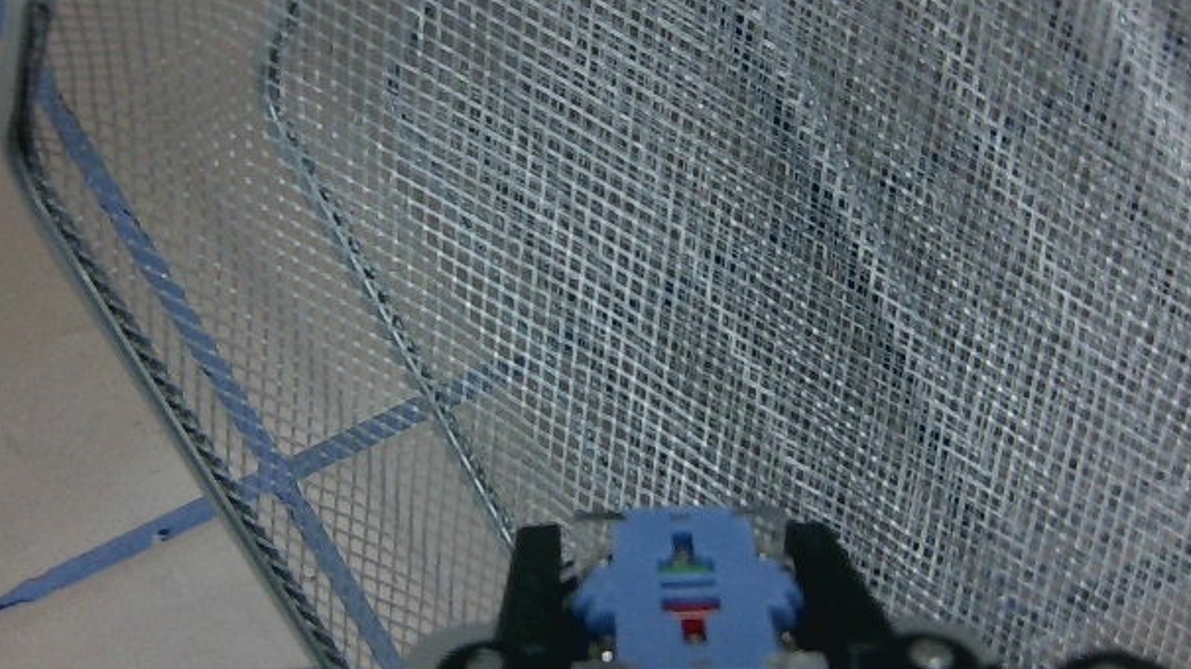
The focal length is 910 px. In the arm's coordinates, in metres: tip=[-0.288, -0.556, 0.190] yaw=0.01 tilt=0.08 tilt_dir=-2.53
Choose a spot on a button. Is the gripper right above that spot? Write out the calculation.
Button: pixel (684, 603)
Spot straight below the gripper: (672, 358)
Offset right in the image ≈ 0.002 m
Offset up in the image ≈ 0.011 m (measured in the arm's xy plane; from this camera angle, the point appears below the landing spot)
Image right, in the arm's axes = (cos(yaw), sin(yaw)) = (cos(0.01), sin(0.01)) = (1.000, 0.010)
Image up, in the arm's axes = (-sin(yaw), cos(yaw)) = (-0.010, 1.000)
Move = offset right × image right + offset up × image up = 0.002 × (1.000, 0.010) + 0.011 × (-0.010, 1.000) = (0.002, 0.011) m
New position = tip + move = (-0.288, -0.556) + (0.002, 0.011) = (-0.286, -0.545) m
Length of the move = √(0.002² + 0.011²) = 0.011 m
Lined up (within 0.02 m)? 0.011 < 0.02, so yes
